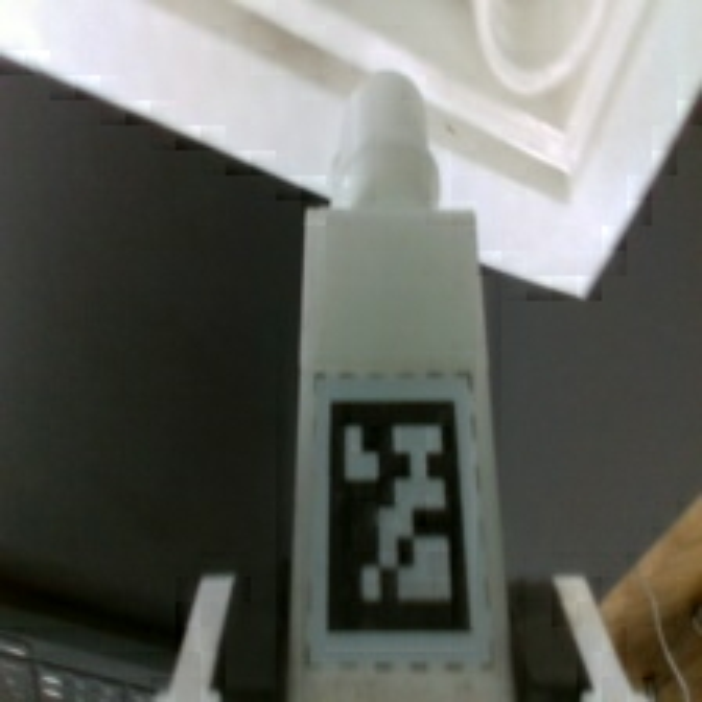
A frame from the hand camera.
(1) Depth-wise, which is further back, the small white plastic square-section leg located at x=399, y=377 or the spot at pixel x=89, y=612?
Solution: The spot at pixel x=89, y=612.
